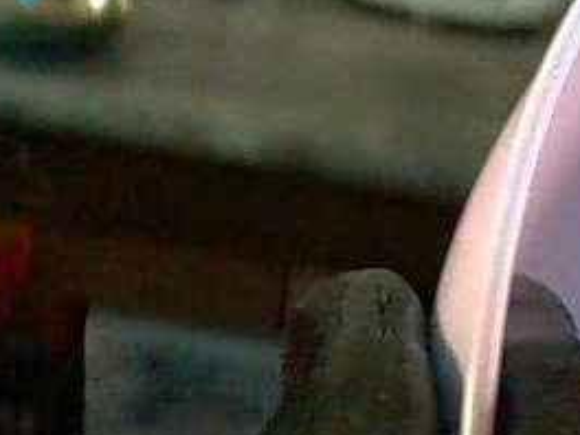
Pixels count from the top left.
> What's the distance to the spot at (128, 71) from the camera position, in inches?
20.4
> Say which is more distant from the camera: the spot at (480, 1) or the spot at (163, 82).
spot at (480, 1)
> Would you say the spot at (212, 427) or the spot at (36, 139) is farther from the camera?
spot at (212, 427)
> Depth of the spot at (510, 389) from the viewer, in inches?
2.7
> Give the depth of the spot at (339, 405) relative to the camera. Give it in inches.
2.6
